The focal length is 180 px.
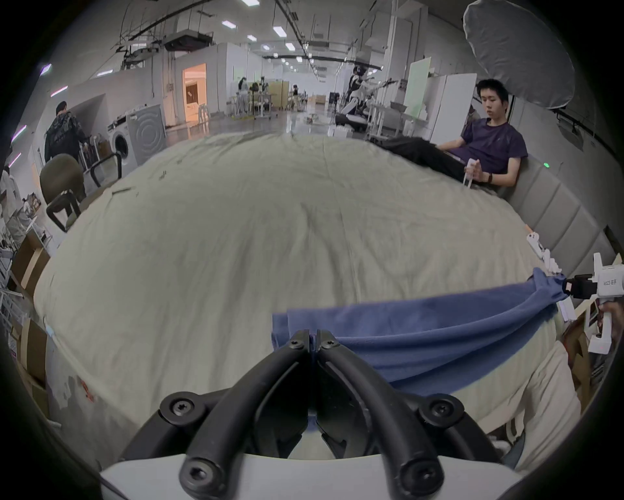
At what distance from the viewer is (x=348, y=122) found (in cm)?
327.1

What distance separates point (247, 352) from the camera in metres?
0.163

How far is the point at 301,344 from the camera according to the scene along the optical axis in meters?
0.089

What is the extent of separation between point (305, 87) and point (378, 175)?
674.0cm

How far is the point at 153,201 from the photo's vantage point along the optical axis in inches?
13.60

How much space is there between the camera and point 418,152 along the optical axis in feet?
2.132

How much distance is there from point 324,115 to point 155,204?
5.880m

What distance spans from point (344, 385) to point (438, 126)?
3.912m

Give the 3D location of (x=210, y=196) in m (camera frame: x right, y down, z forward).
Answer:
(-0.225, -0.120, 0.358)

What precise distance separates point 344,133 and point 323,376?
338.0 cm

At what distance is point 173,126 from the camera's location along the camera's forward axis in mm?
4371

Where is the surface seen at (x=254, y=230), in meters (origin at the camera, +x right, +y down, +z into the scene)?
(-0.094, -0.033, 0.291)

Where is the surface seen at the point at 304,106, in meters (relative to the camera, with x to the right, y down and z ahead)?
(-0.267, -5.003, 5.186)

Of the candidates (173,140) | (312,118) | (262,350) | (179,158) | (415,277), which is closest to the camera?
(262,350)

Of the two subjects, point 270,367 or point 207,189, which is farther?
point 207,189

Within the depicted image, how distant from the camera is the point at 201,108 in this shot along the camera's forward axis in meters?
3.991

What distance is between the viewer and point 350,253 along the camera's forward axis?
0.899ft

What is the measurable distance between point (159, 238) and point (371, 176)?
1.792 feet

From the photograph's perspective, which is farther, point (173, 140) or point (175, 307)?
point (173, 140)

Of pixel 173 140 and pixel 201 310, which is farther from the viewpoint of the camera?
pixel 173 140

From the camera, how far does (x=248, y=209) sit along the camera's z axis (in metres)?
0.330

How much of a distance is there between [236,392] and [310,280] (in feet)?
0.606

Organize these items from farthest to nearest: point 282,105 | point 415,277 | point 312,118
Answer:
1. point 282,105
2. point 312,118
3. point 415,277
